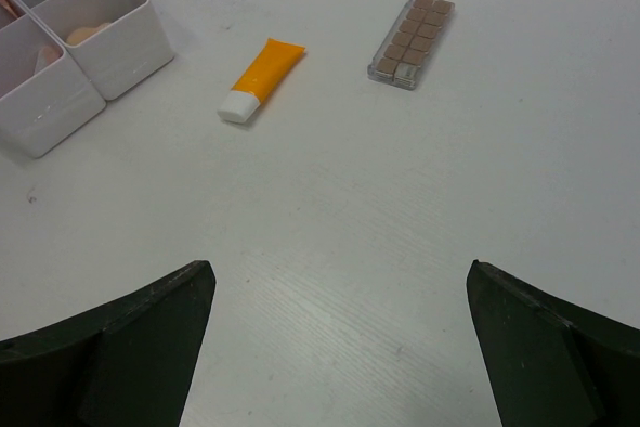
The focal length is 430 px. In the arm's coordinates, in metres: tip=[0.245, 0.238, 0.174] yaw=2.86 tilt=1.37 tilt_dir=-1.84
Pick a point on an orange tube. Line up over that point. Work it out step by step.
Orange tube: pixel (262, 79)
Spot straight below the gripper: (359, 363)
Gap right in the picture ≈ -0.089 m
Gap up in the picture ≈ 0.266 m
Picture right, in the arm's axes = (cos(yaw), sin(yaw)) = (cos(2.86), sin(2.86)) = (-0.961, 0.278)
Picture up, in the arm's axes = (-sin(yaw), cos(yaw)) = (-0.278, -0.961)
Move = gap right · picture right + gap up · picture up = -0.089 · (-0.961, 0.278) + 0.266 · (-0.278, -0.961) = (0.012, -0.280) m
New position = tip + move = (0.245, 0.238) + (0.012, -0.280) = (0.257, -0.042) m
Length of the move = √(0.012² + (-0.280)²) = 0.280 m
Lined up to begin with (within 0.02 m)? 0.280 ≥ 0.02, so no
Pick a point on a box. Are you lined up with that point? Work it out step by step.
Box: pixel (114, 61)
Spot straight below the gripper: (359, 363)
Gap right in the picture ≈ -0.236 m
Gap up in the picture ≈ 0.280 m
Picture right, in the arm's axes = (cos(yaw), sin(yaw)) = (cos(2.86), sin(2.86)) = (-0.961, 0.278)
Picture up, in the arm's axes = (-sin(yaw), cos(yaw)) = (-0.278, -0.961)
Move = gap right · picture right + gap up · picture up = -0.236 · (-0.961, 0.278) + 0.280 · (-0.278, -0.961) = (0.149, -0.335) m
New position = tip + move = (0.245, 0.238) + (0.149, -0.335) = (0.394, -0.097) m
Length of the move = √(0.149² + (-0.335)²) = 0.367 m
Lined up (within 0.02 m)? 0.367 ≥ 0.02, so no
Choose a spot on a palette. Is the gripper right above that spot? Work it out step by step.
Palette: pixel (412, 39)
Spot straight below the gripper: (359, 363)
Gap right in the picture ≈ 0.062 m
Gap up in the picture ≈ 0.319 m
Picture right, in the arm's axes = (cos(yaw), sin(yaw)) = (cos(2.86), sin(2.86)) = (-0.961, 0.278)
Picture up, in the arm's axes = (-sin(yaw), cos(yaw)) = (-0.278, -0.961)
Move = gap right · picture right + gap up · picture up = 0.062 · (-0.961, 0.278) + 0.319 · (-0.278, -0.961) = (-0.148, -0.289) m
New position = tip + move = (0.245, 0.238) + (-0.148, -0.289) = (0.097, -0.051) m
Length of the move = √((-0.148)² + (-0.289)²) = 0.325 m
Lined up (within 0.02 m)? 0.325 ≥ 0.02, so no
